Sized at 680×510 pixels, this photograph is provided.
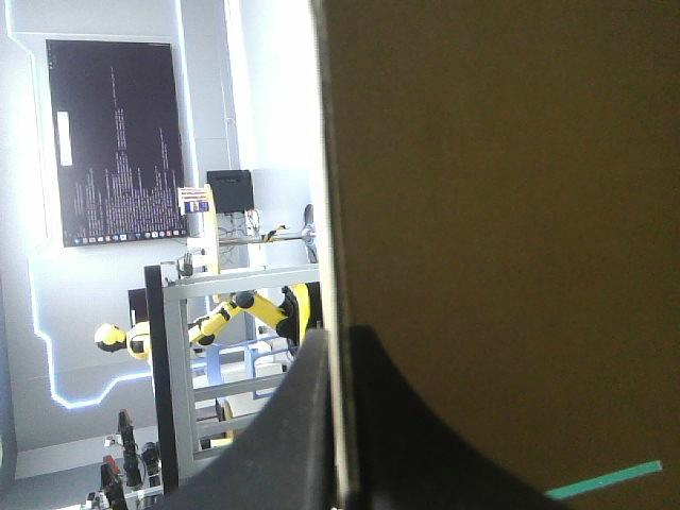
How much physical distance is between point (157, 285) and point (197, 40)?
3868 mm

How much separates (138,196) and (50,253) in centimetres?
85.5

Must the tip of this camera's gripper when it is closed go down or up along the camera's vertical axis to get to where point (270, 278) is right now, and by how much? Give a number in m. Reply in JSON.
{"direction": "down", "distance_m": 0.140}

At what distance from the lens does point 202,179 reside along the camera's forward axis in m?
4.852

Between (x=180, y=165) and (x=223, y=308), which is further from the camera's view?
(x=180, y=165)

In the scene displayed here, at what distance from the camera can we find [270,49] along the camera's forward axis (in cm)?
428.8

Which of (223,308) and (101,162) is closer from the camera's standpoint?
(223,308)

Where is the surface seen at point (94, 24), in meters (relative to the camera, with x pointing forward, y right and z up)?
(4.653, -2.116, 1.786)

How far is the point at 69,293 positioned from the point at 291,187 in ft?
7.095

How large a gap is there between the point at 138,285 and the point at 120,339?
1615 millimetres

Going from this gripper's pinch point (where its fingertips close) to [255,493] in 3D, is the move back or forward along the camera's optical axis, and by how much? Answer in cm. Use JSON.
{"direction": "back", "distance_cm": 5.9}

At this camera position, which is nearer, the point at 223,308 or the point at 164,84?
the point at 223,308

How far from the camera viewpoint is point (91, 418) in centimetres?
455.6

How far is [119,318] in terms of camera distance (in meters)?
4.629

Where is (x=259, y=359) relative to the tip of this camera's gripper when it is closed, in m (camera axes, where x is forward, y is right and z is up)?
(4.062, -0.604, -1.013)

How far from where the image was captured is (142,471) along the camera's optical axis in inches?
81.97

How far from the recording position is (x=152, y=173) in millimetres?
4738

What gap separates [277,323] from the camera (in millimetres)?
3283

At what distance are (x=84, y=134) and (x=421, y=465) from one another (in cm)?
509.9

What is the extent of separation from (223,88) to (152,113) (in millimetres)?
682

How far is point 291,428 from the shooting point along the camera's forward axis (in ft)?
0.254

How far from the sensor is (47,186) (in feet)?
14.762

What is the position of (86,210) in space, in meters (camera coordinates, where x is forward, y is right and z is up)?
(4.577, -2.151, 0.152)

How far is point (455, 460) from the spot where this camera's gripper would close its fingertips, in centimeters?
5.4

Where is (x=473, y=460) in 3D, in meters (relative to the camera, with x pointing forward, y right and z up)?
(0.068, 0.018, -0.030)
